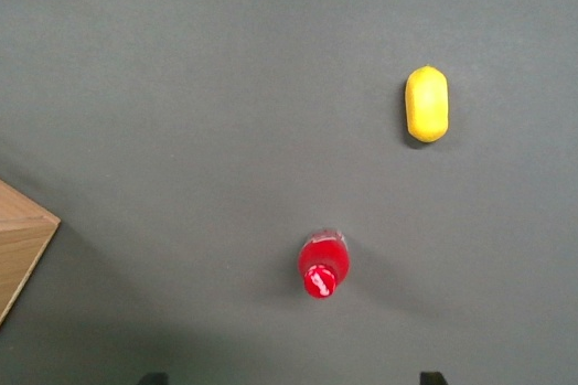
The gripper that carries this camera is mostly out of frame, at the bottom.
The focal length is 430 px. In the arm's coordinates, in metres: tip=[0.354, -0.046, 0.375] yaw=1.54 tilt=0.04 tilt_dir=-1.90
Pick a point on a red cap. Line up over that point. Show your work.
Red cap: pixel (319, 278)
Where the gripper would land: (314, 269)
Offset right in the picture ≈ 0.004 m
Offset up in the picture ≈ -0.008 m
Picture right, in the arm's axes = (cos(yaw), sin(yaw)) = (cos(1.54), sin(1.54)) = (0.031, 1.000)
Picture up, in the arm's axes = (-sin(yaw), cos(yaw)) = (-1.000, 0.031)
Move = offset right · picture right + offset up · picture up = 0.004 · (0.031, 1.000) + (-0.008) · (-1.000, 0.031) = (0.008, 0.004) m
Goal = tip + move = (0.354, -0.046) + (0.008, 0.004) = (0.362, -0.042) m
Distance to move = √(0.008² + 0.004²) = 0.009 m
Lined up before the move (within 0.02 m)? 0.009 < 0.02, so yes
